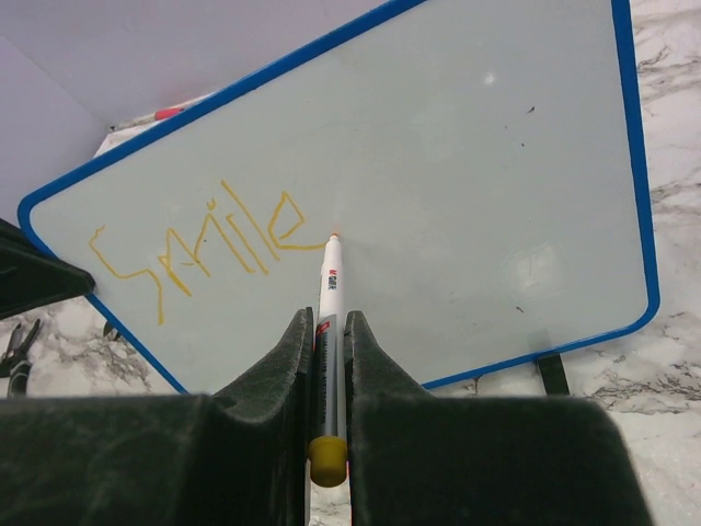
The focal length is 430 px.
Q: How far into the scene is the surface at x=162, y=84, counting from the camera?
A: 17.5 inches
B: 27.4 inches
A: B
Q: How far into the scene is the surface at x=450, y=252, counting from the camera?
A: 8.6 inches
B: 15.7 inches
C: 4.7 inches
A: A
Q: How far into the scene is the surface at x=440, y=346, counting from the camera?
A: 6.0 inches
B: 9.9 inches
C: 3.6 inches
D: 16.4 inches
A: B
Q: How far into the scene is the surface at x=89, y=364, counting from the camera?
A: 18.1 inches
B: 37.5 inches
C: 77.5 inches
A: A
Q: How far into the scene is the surface at x=21, y=77, counting from the camera?
A: 26.9 inches
B: 54.0 inches
A: A
Q: How far into the scene is the surface at x=214, y=276, counting from the camera?
A: 9.3 inches
B: 20.0 inches
A: A
Q: What depth does the camera see the surface at x=390, y=365 at?
A: 6.5 inches
B: 10.8 inches
C: 3.9 inches
D: 18.1 inches
A: C
